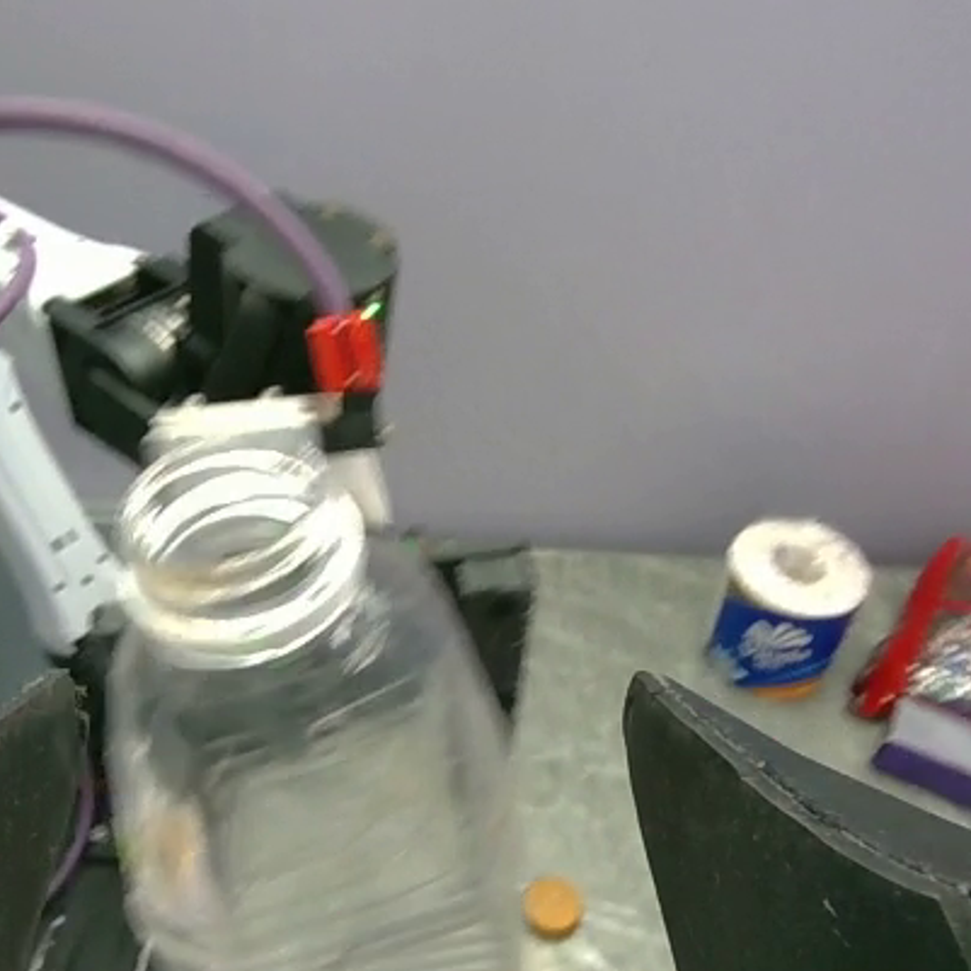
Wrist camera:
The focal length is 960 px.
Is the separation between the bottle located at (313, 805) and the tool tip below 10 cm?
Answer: Yes
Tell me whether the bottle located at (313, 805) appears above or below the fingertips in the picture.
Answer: Below
